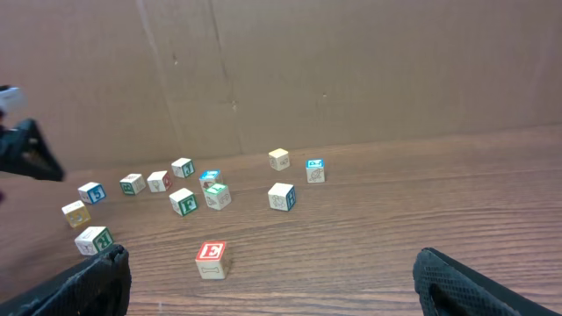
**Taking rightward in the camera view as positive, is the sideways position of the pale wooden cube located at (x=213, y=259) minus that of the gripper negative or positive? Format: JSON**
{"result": "negative"}

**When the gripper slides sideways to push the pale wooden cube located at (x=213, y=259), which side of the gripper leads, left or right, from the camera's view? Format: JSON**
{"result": "left"}

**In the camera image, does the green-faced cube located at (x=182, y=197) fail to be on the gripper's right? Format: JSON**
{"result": "yes"}

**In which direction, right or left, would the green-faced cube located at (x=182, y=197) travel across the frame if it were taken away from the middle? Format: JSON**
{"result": "left"}

